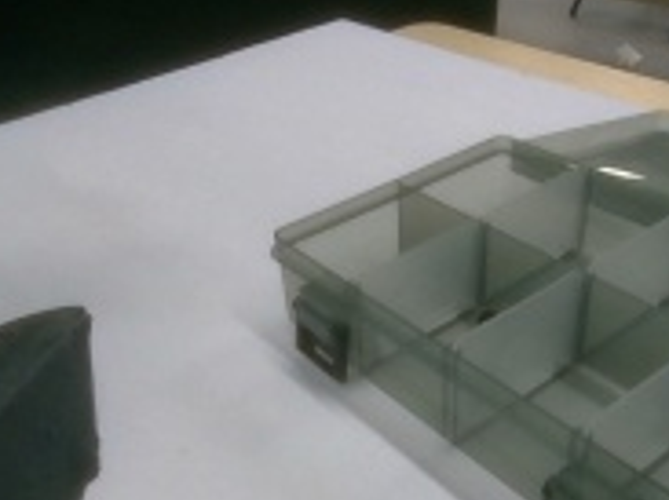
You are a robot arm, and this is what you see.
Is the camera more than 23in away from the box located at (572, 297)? no
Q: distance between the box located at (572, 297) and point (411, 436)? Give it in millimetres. 71mm
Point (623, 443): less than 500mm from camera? yes
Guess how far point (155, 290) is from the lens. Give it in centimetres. 34.9cm
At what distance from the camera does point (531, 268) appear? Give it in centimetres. 28.8cm
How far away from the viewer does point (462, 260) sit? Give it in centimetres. 30.0cm
